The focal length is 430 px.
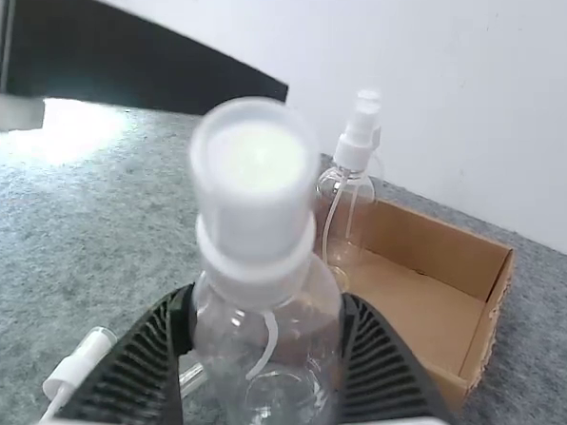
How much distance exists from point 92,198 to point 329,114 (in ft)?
1.058

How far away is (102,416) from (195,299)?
0.042 metres

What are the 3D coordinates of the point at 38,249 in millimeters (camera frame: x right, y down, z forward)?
(-199, 30, 350)

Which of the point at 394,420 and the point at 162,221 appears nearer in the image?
the point at 394,420

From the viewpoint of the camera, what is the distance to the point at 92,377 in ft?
0.286

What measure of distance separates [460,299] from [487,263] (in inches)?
1.51

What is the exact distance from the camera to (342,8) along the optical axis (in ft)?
1.713

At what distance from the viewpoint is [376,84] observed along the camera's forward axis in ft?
1.737

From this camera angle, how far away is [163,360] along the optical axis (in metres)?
0.098

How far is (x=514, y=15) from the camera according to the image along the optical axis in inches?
16.26

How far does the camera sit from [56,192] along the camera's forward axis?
0.425m

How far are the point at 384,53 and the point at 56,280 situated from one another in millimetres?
419

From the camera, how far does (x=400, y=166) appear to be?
552 millimetres

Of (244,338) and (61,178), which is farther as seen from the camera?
(61,178)

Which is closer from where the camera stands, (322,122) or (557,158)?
(557,158)

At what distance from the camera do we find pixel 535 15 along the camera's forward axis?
1.322 feet

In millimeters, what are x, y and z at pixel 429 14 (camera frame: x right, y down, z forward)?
(156, -212, 461)

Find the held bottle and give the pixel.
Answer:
(256,203)
